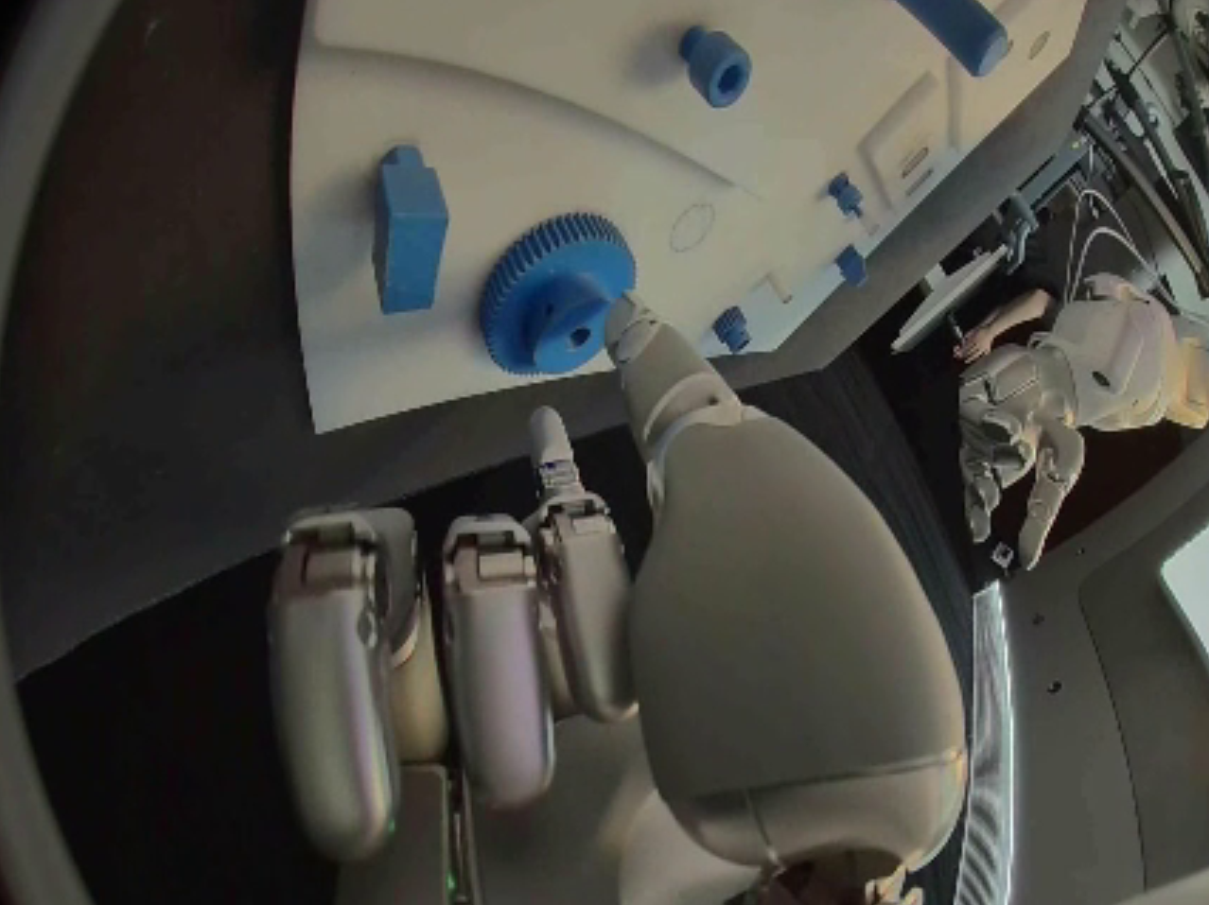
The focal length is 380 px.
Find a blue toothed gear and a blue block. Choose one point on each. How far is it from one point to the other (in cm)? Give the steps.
Blue toothed gear: pixel (551, 293), depth ≈ 11.3 cm
Blue block: pixel (410, 208), depth ≈ 5.6 cm
Gap across the image ≈ 1.5 cm
Depth gap = 11.3 − 5.6 = 5.7 cm
Distance = √(gap across the image² + depth gap²) = √(1.5² + 5.7²) = 5.9 cm
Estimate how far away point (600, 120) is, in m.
0.086
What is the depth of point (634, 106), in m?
0.077
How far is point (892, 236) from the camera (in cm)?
29.9
